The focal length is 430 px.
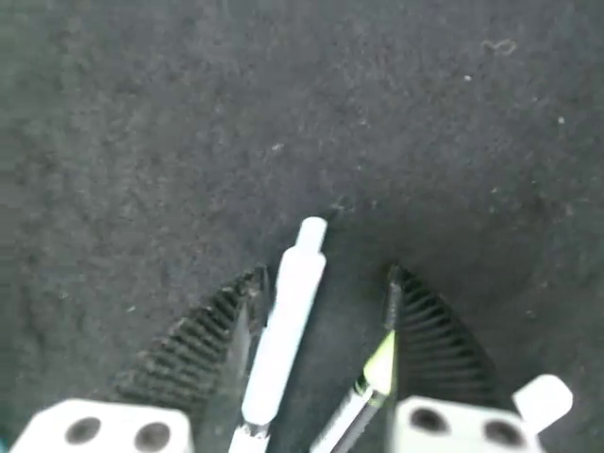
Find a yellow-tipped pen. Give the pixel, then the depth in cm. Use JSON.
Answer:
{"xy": [373, 373], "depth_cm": 13.1}

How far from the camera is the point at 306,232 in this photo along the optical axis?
118mm

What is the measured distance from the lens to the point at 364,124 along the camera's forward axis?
0.353 feet

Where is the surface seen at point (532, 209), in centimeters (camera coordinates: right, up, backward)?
(6.3, 0.3, -11.6)

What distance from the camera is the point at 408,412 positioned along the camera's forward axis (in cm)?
7.7

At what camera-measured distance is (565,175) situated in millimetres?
113

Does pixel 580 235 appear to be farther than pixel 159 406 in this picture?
Yes

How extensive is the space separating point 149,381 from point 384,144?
0.08m

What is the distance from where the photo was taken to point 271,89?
10.5cm

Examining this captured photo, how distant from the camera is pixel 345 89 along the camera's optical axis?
0.10 metres

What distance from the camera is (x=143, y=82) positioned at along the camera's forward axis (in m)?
0.10

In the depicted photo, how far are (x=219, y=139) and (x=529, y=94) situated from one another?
0.254ft

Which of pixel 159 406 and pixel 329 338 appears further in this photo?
pixel 329 338

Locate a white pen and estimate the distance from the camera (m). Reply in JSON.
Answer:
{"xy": [282, 321], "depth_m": 0.124}

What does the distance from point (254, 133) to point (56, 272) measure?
7.1cm

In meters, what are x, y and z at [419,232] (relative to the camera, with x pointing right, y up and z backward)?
(0.034, -0.003, -0.119)

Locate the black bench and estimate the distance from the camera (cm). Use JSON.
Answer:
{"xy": [142, 112], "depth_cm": 10.7}

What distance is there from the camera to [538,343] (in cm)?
13.2

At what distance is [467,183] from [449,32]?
38mm
